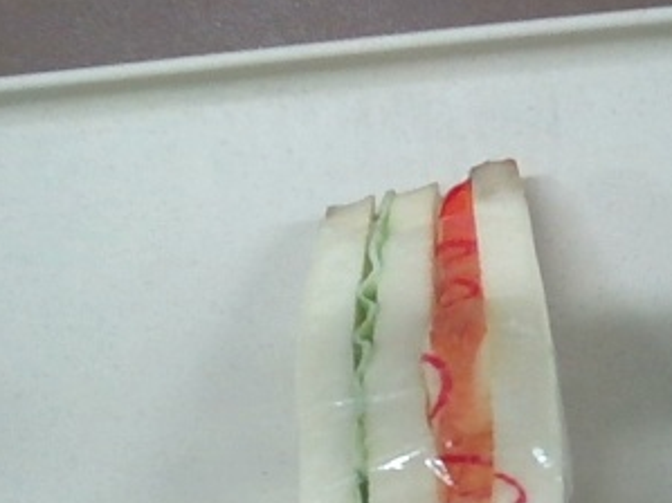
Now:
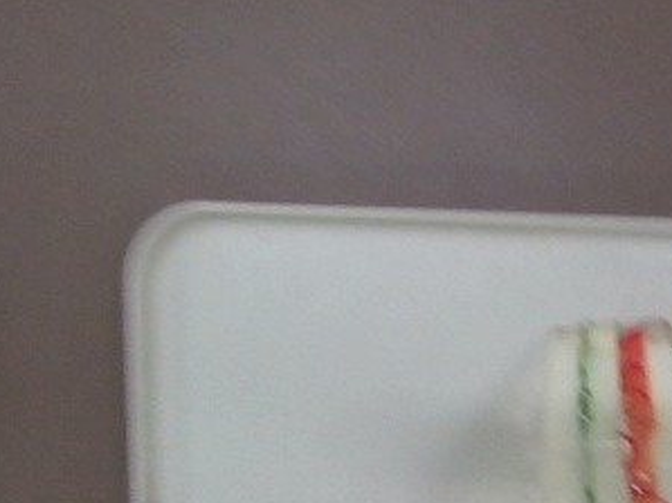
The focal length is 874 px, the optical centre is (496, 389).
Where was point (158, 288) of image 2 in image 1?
out of view
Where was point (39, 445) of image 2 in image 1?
out of view
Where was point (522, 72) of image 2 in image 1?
out of view
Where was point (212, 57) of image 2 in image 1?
out of view
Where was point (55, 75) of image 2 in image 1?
out of view
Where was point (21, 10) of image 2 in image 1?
out of view
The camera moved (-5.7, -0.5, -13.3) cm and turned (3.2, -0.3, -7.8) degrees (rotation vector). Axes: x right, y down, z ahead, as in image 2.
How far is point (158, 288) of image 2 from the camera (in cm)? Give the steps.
Same point in image 1: out of view, so can't triangulate
Depth: about 36.6 cm
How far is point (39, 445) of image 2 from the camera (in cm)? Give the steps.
Same point in image 1: out of view, so can't triangulate
Depth: about 38.2 cm
